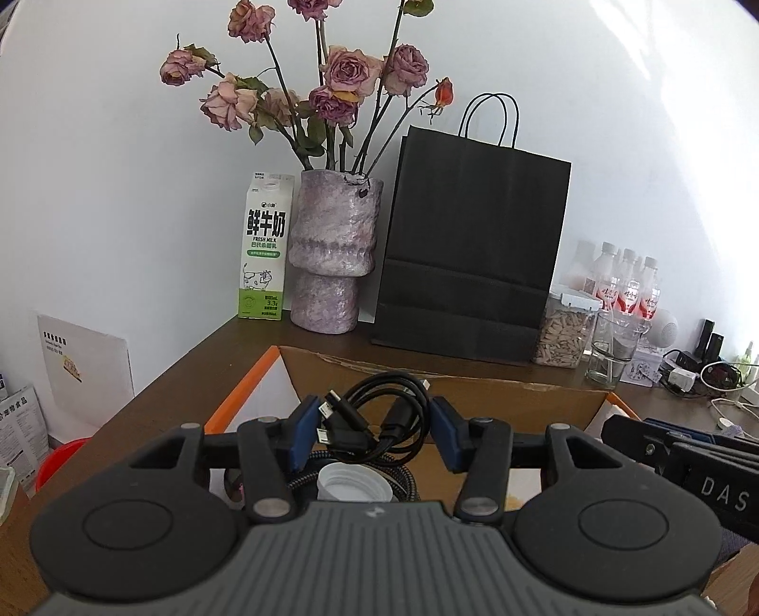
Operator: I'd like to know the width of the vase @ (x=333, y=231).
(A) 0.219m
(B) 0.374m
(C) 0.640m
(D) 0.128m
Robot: D
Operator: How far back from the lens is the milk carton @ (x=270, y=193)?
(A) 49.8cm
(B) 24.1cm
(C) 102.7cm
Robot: A
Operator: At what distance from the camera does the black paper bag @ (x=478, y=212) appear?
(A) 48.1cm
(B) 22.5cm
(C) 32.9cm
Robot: A
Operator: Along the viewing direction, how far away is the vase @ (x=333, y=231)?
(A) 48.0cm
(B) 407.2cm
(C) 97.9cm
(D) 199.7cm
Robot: A
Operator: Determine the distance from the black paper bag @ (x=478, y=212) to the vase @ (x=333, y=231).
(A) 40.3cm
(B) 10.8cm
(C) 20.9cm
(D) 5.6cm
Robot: C
